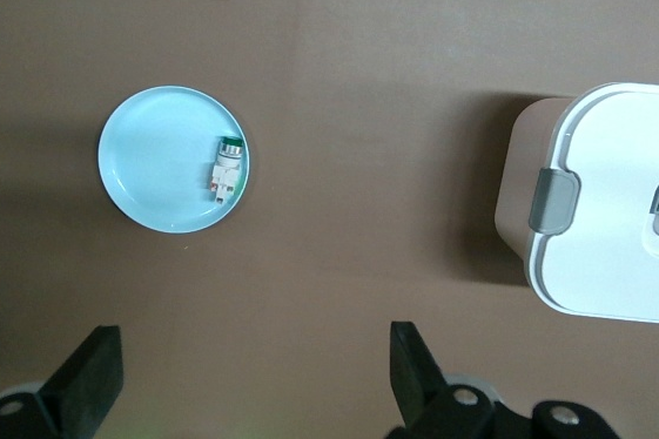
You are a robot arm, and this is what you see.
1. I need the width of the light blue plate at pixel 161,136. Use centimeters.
18.5 cm
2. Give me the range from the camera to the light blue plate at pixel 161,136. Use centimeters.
56.7 cm
